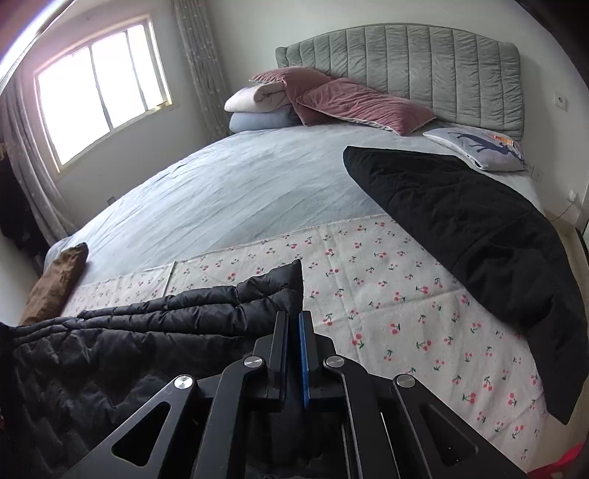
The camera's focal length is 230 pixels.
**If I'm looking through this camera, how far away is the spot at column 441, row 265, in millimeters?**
282 millimeters

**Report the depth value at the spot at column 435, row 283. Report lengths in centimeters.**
26.1 centimeters

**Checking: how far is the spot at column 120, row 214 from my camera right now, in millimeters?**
747 millimeters

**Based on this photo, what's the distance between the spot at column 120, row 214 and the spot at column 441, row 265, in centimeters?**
107.0 centimeters

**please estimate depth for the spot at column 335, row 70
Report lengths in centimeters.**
104.0 centimeters

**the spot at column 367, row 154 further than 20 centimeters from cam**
Yes

